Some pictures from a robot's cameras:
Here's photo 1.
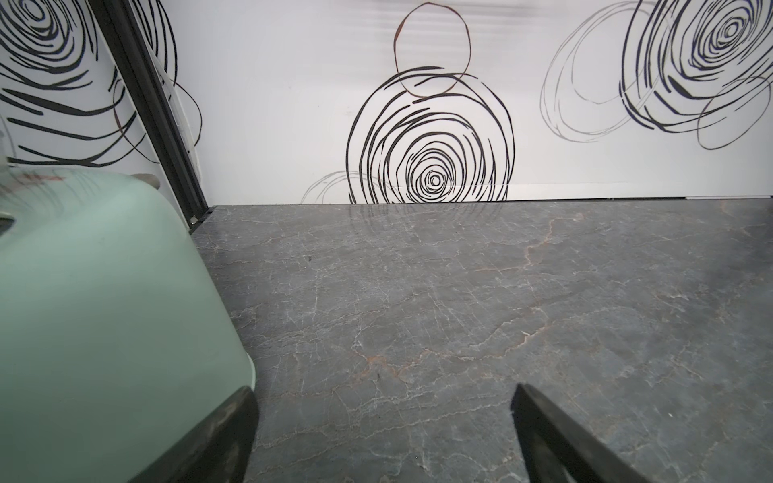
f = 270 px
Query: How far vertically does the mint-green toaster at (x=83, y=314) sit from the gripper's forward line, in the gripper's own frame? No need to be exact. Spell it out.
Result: Up: two centimetres
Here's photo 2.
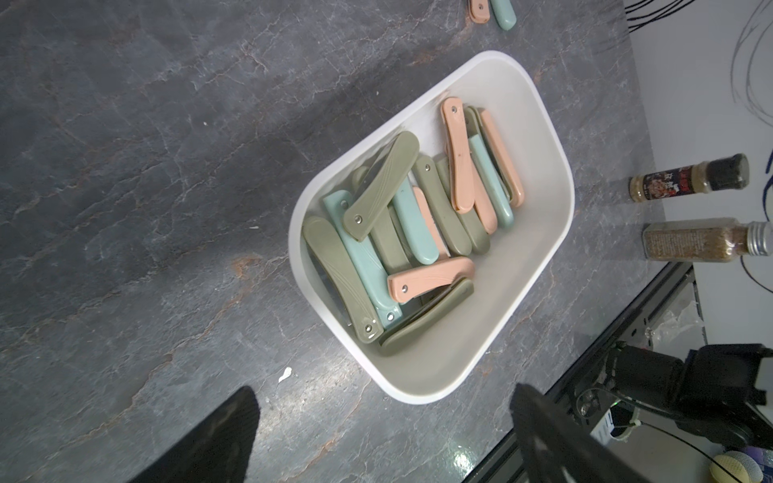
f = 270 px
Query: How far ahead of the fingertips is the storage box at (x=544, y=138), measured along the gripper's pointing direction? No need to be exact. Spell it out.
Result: Twenty centimetres
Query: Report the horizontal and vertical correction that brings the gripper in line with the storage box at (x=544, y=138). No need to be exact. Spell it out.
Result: Right: fifteen centimetres, up: six centimetres
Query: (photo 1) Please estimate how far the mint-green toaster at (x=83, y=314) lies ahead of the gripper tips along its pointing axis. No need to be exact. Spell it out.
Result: Two centimetres
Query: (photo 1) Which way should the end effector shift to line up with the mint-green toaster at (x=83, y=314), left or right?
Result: Left
